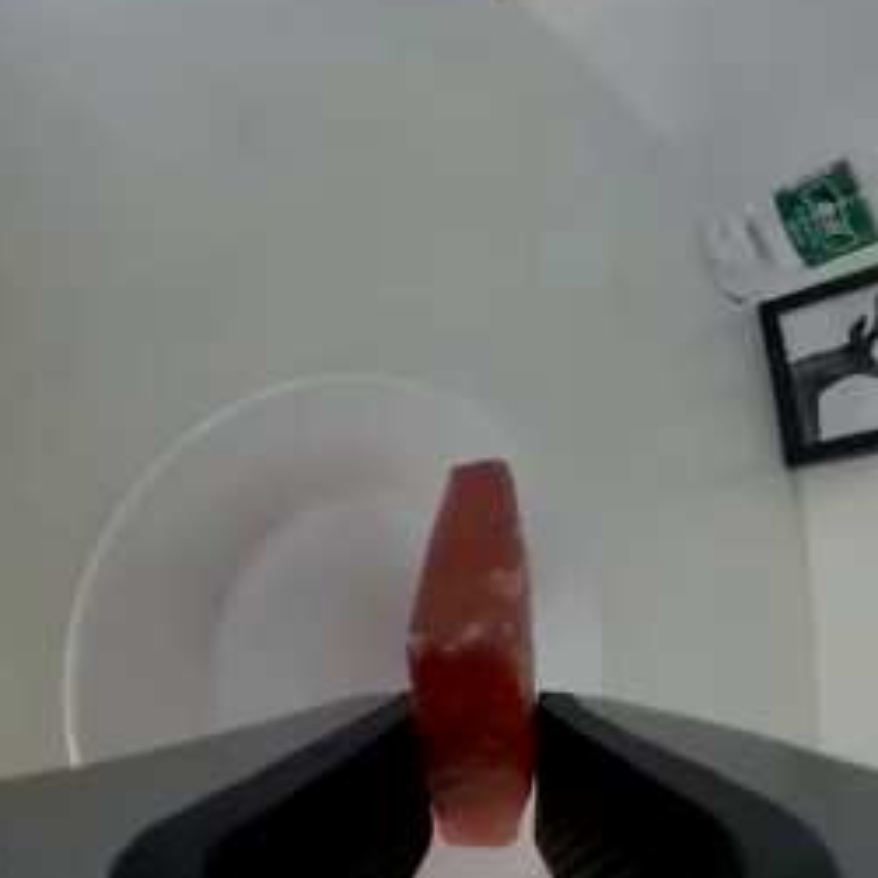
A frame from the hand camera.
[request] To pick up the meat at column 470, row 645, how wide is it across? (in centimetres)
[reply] about 2.3 cm
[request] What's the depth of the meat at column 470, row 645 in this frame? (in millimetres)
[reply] about 94 mm
